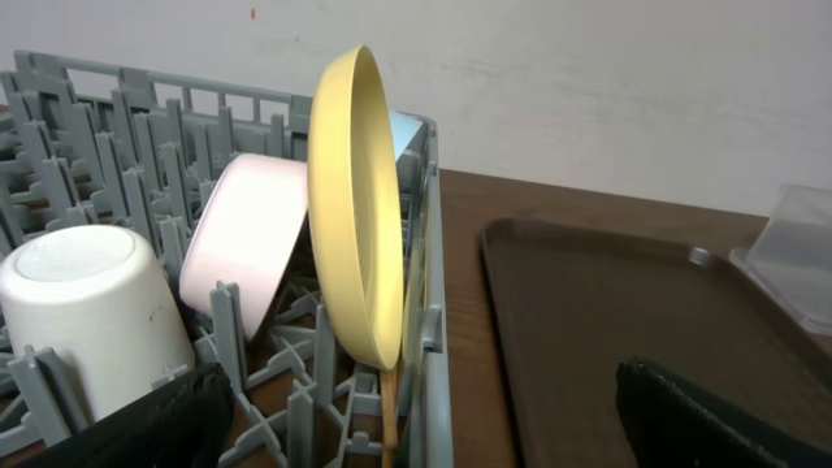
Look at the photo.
Still short of the small white bowl near [250, 226] after the jaws advance 9 centimeters straight ahead? Format: JSON
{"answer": true}
Would you say the cup near [87, 303] is less than 26 centimeters from the gripper's fingertips? Format: JSON
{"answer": true}
In the photo, does the small white bowl near [250, 226] appear to the left of the hand? Format: JSON
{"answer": true}
